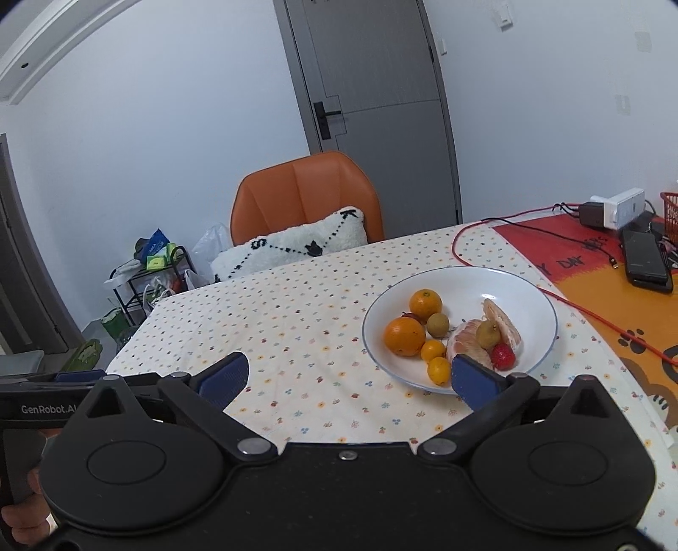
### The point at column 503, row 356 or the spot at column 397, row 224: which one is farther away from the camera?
the spot at column 397, row 224

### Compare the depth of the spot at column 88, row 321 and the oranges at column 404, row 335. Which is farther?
the spot at column 88, row 321

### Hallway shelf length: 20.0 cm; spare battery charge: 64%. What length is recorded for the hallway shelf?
The hallway shelf is recorded as 20.0 cm long.

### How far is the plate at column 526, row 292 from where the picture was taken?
~322 millimeters

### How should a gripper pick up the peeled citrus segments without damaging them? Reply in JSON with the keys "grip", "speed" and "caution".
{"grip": "light, with the pads on either side", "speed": "slow", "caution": "squeezing hard could burst the soft flesh"}

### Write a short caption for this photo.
A black gripper reaches toward a white dish of fruit on a patterned tablecloth.

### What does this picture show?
It shows a room with a table covered in a patterned cloth, a dish of fruit on it, an orange-brown chair behind it and a black gripper in the foreground.

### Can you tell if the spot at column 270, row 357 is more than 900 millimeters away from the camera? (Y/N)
N

